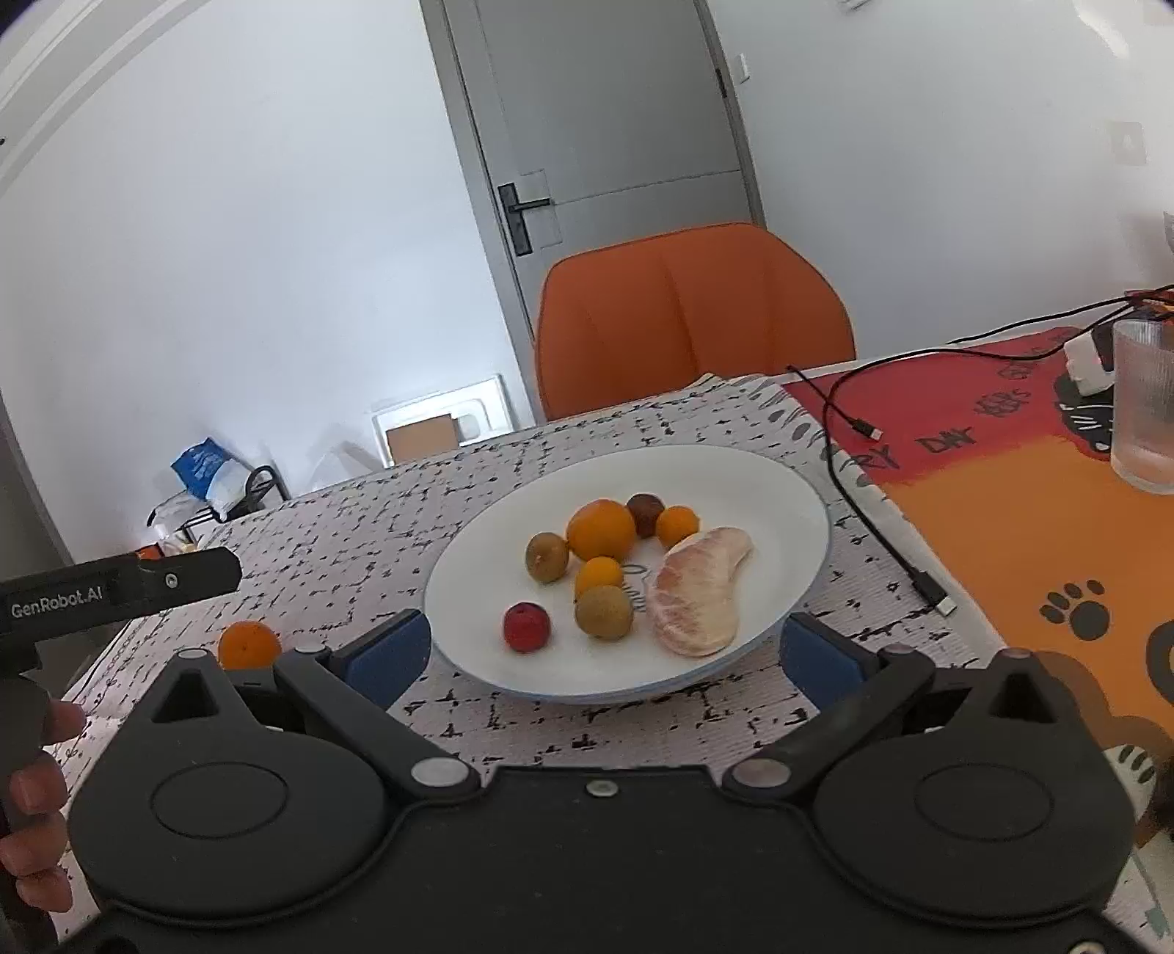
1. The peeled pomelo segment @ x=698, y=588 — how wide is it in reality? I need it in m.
0.043
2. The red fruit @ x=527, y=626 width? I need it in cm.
2.4
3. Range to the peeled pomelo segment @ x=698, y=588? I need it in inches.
9.9
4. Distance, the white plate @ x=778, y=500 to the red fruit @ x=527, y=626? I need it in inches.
5.9
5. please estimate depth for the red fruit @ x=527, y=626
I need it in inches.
10.1
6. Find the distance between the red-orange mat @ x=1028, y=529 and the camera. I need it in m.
0.249
